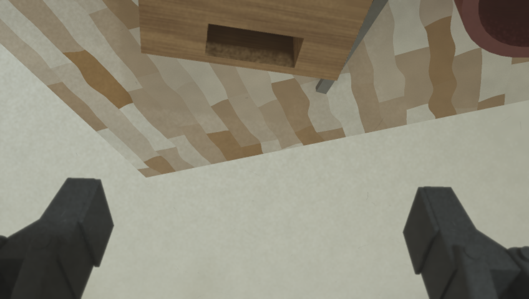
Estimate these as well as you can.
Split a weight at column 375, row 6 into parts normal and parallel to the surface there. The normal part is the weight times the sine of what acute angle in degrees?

around 90 degrees

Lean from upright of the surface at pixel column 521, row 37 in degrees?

around 0 degrees

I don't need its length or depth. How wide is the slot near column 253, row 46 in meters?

around 0.02 m

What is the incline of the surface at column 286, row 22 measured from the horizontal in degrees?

around 0 degrees

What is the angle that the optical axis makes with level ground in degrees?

around 36 degrees

